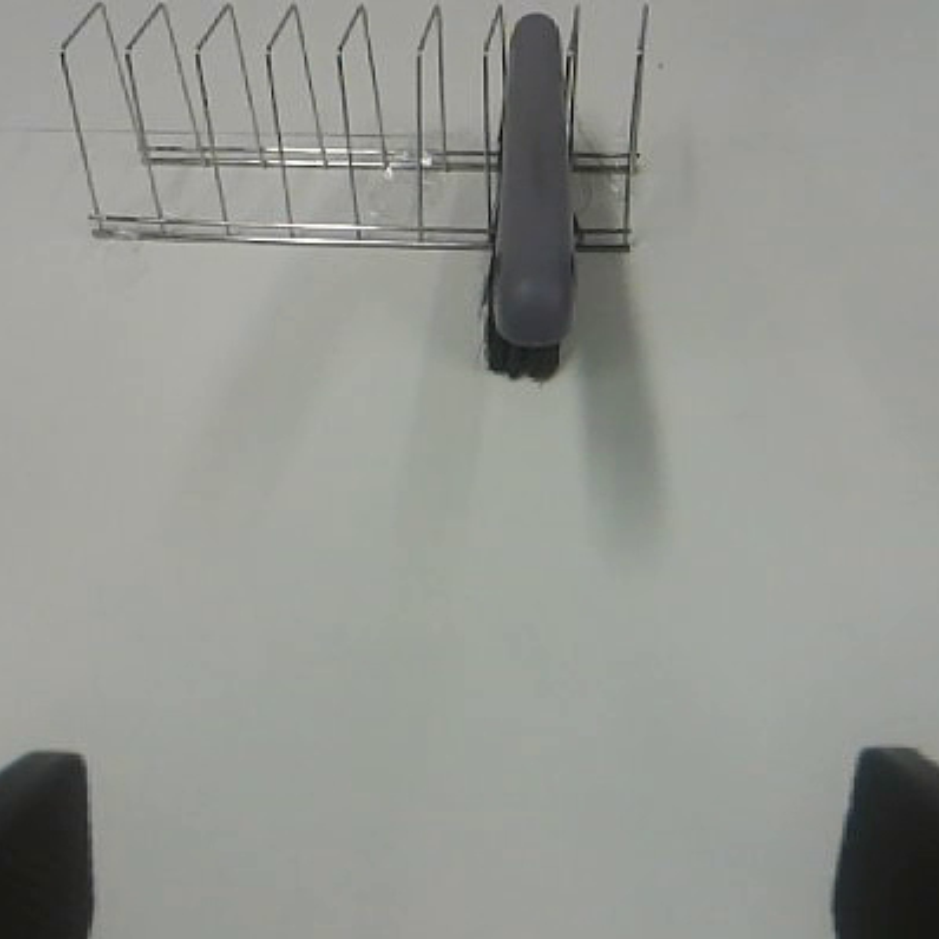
> I need to point straight at the brush at pixel (532, 187). How much left/right, how much up/down? Round it.
4 centimeters to the right; 3 centimeters up
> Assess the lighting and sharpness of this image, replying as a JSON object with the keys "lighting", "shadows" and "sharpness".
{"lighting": "dim and fairly even", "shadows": "soft, falling toward the bottom of the image", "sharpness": "slightly soft, with low fine detail"}
> Tell me how much farther the gripper must advance to line up with the brush at pixel (532, 187). Round it.
around 41 centimeters
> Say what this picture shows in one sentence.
A grey brush with dark bristles sits in a metal wire rack on a pale surface, with two dark gripper fingers at the bottom corners of the view.
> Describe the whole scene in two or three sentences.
A metal wire rack with a row of upright dividers stands on a plain, pale surface. A brush with a smooth grey body and dark bristles rests in the rack, toward its right end. Two dark gripper fingers show at the lower left and lower right edges, and the surface between them is empty.
